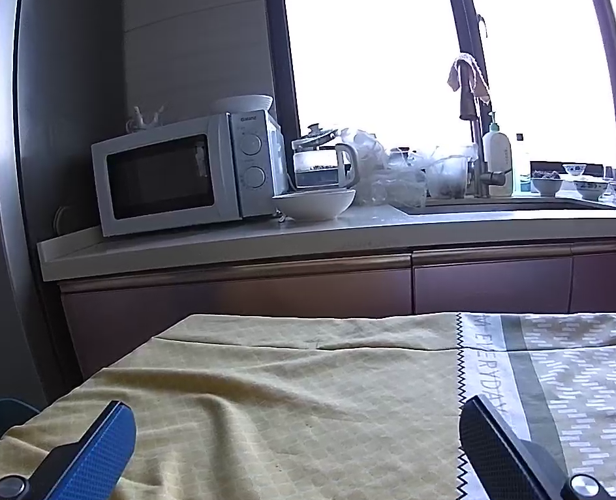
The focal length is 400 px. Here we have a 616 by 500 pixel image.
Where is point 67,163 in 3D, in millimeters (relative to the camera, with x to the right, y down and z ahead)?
(-601, -234, 869)

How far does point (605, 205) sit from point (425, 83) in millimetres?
719

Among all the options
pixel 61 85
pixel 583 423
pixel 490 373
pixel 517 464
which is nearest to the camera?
pixel 517 464

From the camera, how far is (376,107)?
51.24 inches

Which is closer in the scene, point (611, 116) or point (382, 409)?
point (382, 409)

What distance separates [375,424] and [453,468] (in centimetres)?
7.3

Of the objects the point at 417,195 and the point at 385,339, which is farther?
the point at 417,195

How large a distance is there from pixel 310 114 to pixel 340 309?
32.94 inches

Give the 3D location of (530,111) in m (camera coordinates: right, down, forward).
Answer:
(0.830, -0.539, 1.282)

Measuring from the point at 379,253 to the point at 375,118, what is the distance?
0.77 metres

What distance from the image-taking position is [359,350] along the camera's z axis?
15.47 inches

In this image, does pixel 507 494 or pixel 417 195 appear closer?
pixel 507 494

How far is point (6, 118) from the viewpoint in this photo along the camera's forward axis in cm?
63.4

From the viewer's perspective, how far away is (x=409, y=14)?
123.5 cm

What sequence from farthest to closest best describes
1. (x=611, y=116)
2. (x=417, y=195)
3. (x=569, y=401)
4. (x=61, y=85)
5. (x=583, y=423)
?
(x=611, y=116) > (x=417, y=195) > (x=61, y=85) > (x=569, y=401) > (x=583, y=423)

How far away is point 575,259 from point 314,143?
771 millimetres

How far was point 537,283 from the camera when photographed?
2.224 feet

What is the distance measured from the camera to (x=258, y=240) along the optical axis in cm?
69.9

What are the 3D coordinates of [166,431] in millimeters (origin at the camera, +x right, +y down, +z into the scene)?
(-110, 139, 276)

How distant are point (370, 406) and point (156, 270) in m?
0.55

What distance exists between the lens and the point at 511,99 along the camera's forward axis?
127.9 centimetres

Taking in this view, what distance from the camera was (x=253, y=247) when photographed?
0.70 metres

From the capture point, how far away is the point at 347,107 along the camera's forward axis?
130.8 centimetres
